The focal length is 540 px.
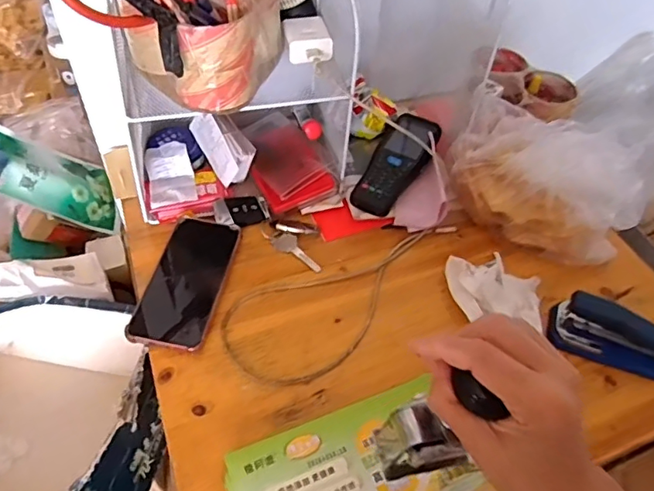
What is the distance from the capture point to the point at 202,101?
0.518m

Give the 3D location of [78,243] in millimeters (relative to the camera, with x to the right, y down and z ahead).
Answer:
(-467, -5, 1003)

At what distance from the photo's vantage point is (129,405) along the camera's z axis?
65.4 cm

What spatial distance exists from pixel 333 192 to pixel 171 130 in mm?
223

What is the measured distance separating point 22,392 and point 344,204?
0.522m

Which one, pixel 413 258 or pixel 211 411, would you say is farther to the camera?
pixel 413 258

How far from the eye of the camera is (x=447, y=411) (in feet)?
0.999

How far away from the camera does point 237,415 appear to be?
500mm

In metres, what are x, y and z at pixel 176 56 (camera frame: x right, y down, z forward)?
(-0.133, -0.167, 0.464)

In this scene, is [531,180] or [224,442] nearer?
[224,442]

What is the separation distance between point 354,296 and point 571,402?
12.91 inches

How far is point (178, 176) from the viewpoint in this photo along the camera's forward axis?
65.1cm

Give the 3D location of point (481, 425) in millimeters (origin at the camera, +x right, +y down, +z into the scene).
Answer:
(84, 98, 298)

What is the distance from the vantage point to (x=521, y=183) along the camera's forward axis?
0.623 meters

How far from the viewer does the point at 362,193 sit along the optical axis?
63.6 cm

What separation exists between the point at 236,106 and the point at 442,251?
0.290 meters

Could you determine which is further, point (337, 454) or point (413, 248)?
point (413, 248)

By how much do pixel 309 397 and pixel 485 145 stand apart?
342 millimetres

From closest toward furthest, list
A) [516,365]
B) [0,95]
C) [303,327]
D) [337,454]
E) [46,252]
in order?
1. [516,365]
2. [337,454]
3. [303,327]
4. [46,252]
5. [0,95]

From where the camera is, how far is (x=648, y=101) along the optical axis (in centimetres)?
109.9

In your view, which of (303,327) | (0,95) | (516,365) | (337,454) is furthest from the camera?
(0,95)

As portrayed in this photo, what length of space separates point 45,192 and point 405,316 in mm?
654

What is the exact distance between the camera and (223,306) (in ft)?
1.858
